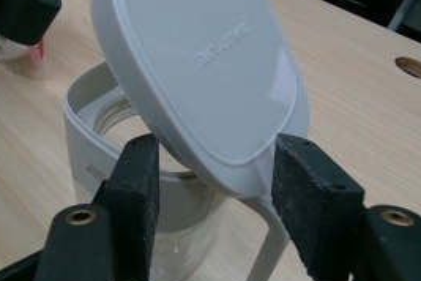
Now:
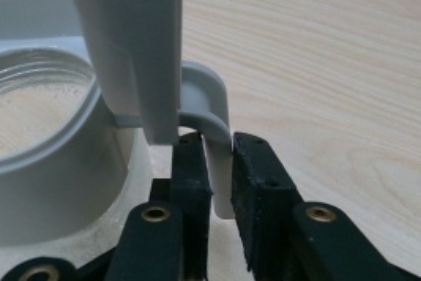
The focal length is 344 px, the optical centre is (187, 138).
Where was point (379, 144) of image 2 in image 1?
[381, 197]
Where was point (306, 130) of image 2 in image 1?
hidden
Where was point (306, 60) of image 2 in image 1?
[331, 125]
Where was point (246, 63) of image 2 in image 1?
hidden
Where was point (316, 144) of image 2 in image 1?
hidden
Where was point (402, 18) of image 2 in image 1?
[402, 109]
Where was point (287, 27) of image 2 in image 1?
[317, 97]
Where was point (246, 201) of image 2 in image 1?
on the gripper
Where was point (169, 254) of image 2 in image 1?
on the gripper
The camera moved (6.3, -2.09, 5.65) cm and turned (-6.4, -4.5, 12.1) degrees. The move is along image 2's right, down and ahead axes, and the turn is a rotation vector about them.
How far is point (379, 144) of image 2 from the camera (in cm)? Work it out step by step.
In image 1: (381, 197)
Lens distortion: small
With the camera's turn undone = (381, 197) rotated by (6.4, 4.5, -12.1) degrees = (421, 114)
Parallax in x = 421 - 379 = 42 px
Pixels from centre = 421 - 187 = 234 px
Depth = (focal length * move right - pixels from centre * move ahead) / parallax = (344 * 6.3 - 234 * 5.65) / 42 = (2167.2 - 1322.1) / 42 = 845.1 / 42 = 20.1 cm
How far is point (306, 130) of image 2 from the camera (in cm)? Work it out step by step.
In image 1: hidden, so can't triangulate
Depth: about 20.4 cm
